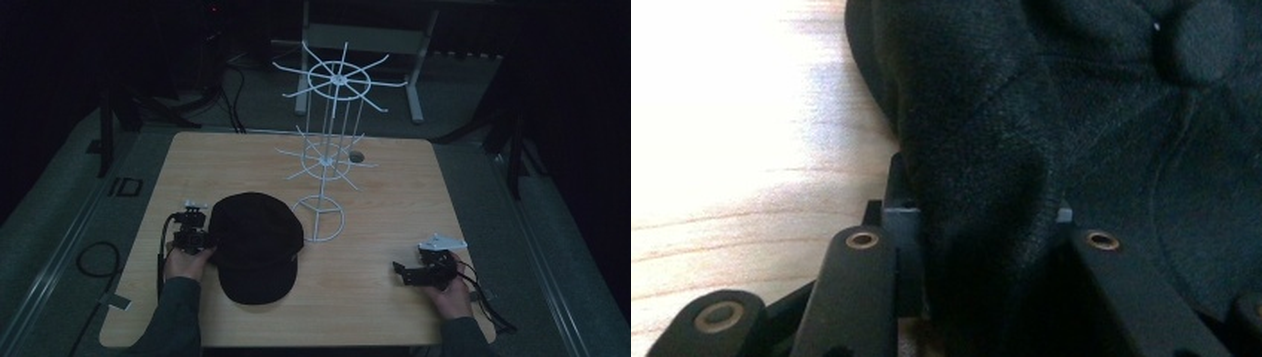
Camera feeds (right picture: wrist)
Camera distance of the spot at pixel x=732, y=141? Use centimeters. The spot at pixel x=732, y=141 sits about 10.4 centimeters away.
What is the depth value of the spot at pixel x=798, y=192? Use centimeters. 10.8 centimeters, roughly.
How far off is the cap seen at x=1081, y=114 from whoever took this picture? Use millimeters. About 126 millimeters from the camera.
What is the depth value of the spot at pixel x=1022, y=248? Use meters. Close to 0.072 meters.
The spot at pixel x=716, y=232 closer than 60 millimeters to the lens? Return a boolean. False
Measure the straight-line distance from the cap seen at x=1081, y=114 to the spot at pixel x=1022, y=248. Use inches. That's roughly 2.8 inches.
